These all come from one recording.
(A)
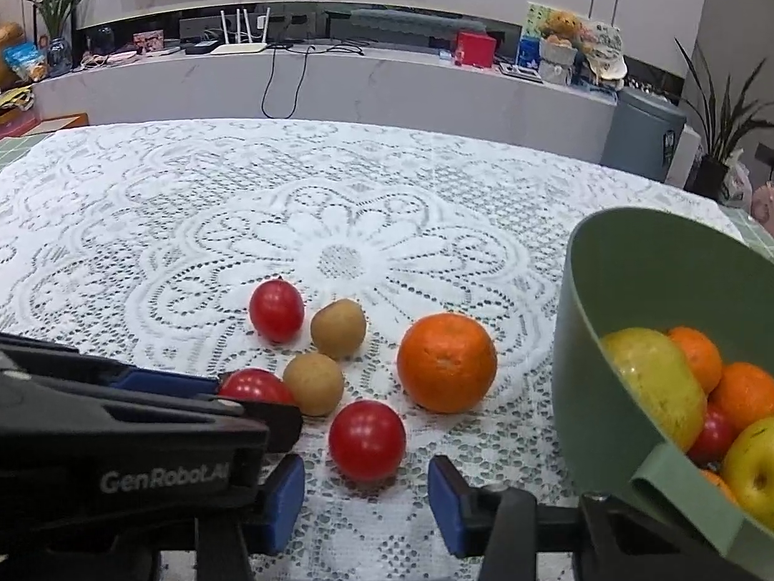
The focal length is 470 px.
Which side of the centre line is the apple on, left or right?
right
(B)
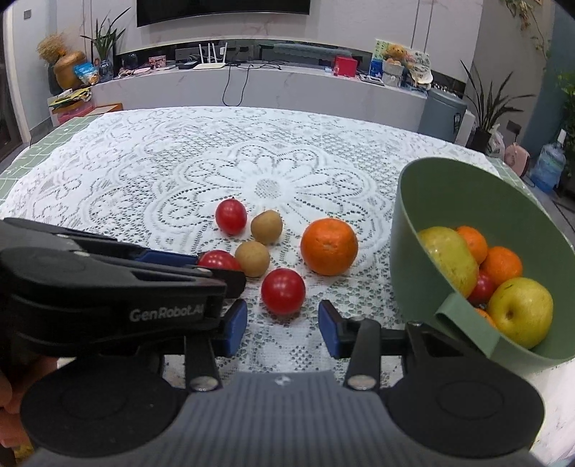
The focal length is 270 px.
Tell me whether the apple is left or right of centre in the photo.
right
